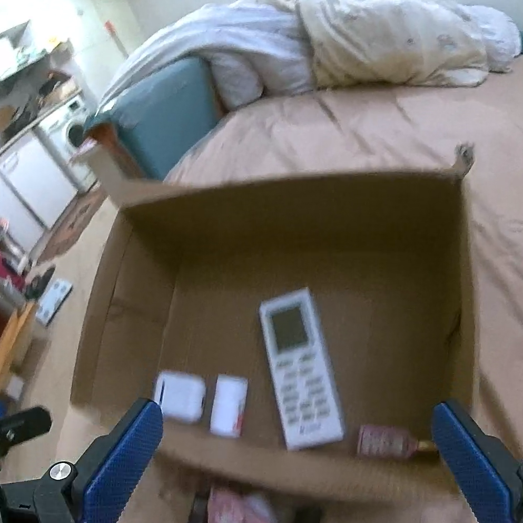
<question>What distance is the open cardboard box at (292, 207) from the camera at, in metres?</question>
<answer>0.231</answer>
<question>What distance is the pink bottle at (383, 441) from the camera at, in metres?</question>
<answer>0.215</answer>
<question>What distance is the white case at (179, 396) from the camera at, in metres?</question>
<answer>0.269</answer>
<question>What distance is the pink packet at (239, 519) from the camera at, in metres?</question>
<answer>0.179</answer>
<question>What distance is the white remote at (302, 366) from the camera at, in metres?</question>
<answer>0.243</answer>
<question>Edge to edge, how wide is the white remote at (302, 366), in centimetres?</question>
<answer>4.8</answer>
